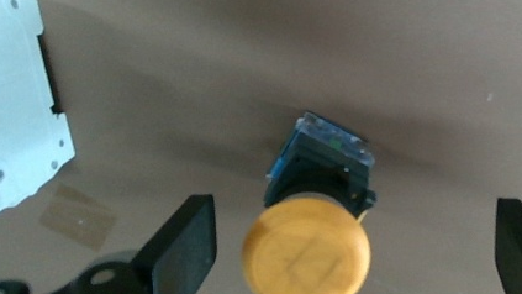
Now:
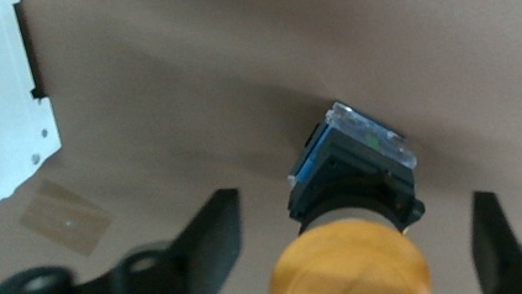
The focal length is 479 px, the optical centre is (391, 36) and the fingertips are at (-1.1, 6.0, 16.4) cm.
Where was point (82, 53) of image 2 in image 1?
[93, 75]
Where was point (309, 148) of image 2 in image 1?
[282, 150]
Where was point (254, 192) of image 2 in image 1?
[239, 189]
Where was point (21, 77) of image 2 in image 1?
[43, 95]
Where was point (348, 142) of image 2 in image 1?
[313, 144]
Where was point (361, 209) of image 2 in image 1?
[316, 193]
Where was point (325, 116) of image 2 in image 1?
[295, 123]
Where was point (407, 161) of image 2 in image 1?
[366, 160]
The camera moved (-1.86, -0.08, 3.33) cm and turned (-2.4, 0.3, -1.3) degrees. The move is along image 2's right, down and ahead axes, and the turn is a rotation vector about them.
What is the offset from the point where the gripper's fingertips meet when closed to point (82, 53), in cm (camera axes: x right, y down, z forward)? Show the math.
Match in image 1: (93, 75)
Lens distortion: small
Corrected for the turn = (93, 75) rotated by (2.4, -0.3, 1.3) degrees = (90, 48)
Parallax in x = 90 - 82 = 8 px, too small to triangulate
Depth ≈ 17.0 cm
Right of the camera = (x - centre x) × depth / focal length = (82 - 391) × 17.0 / 479 = -11.0 cm
Down from the camera = (y - centre y) × depth / focal length = (53 - 36) × 17.0 / 479 = 0.6 cm
From the fingertips = (right, down, depth) - fingertips = (-11.0, 0.6, 17.0) - (-1.1, 6.0, 16.4) = (-9.9, -5.4, 0.6) cm
Would closing now pinch that exact spot? no
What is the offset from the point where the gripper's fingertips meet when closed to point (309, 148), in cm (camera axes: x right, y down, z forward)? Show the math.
Match in image 1: (282, 150)
Lens distortion: small
Corrected for the turn = (282, 150) rotated by (2.4, -0.3, 1.3) degrees = (278, 127)
Parallax in x = 278 - 309 = -31 px
Pixels from centre = 278 - 391 = -113 px
Depth = (focal length × move right - pixels from centre × move ahead) / parallax = (479 × (-1.86) - (-113) × 3.33) / (-31) = (-890.94 - (-376.29)) / (-31) = -514.65 / (-31) = 16.6 cm
Right of the camera = (x - centre x) × depth / focal length = (309 - 391) × 16.6 / 479 = -2.8 cm
Down from the camera = (y - centre y) × depth / focal length = (148 - 36) × 16.6 / 479 = 3.9 cm
From the fingertips = (right, down, depth) - fingertips = (-2.8, 3.9, 16.6) - (-1.1, 6.0, 16.4) = (-1.7, -2.1, 0.2) cm
Would closing now pinch that exact spot? no
